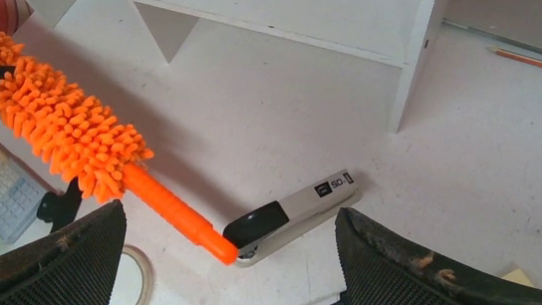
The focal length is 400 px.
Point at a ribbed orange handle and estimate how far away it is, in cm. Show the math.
Pixel: (157, 197)
Edges: (124, 169), (235, 260)
Size in pixels = sqrt((235 - 124)**2 + (260 - 169)**2) = 144 px
Actual size ~ 13.2 cm
Depth = focal length * actual size / size in pixels = 400 * 13.2 / 144 = 36.7 cm
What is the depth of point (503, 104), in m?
0.423
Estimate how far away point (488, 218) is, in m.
0.379
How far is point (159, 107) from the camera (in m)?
0.531
